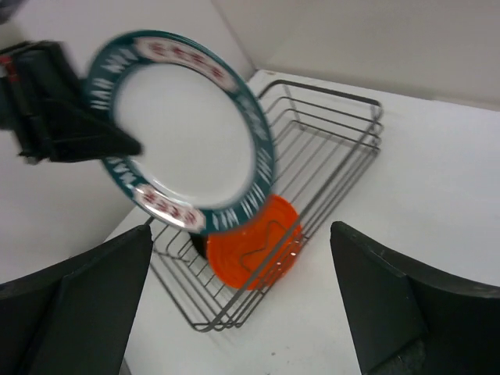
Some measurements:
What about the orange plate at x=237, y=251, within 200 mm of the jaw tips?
no
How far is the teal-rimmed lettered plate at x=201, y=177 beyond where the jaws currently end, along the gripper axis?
around 130 mm
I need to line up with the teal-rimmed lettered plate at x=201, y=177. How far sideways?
left: 44 mm
